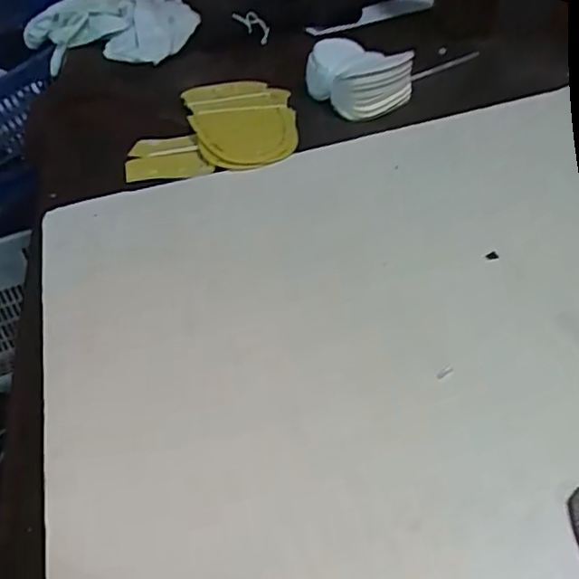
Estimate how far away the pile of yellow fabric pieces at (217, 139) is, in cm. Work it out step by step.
Opposite edges: (124, 163), (298, 136)
Actual span ≈ 17.4 cm
Span in the image = √((298 - 124)² + (163 - 136)²) = 176 px
Focal length ≈ 600 px
Depth = focal length × actual span / span in the image = 600 × 17.4 / 176 = 59.3 cm
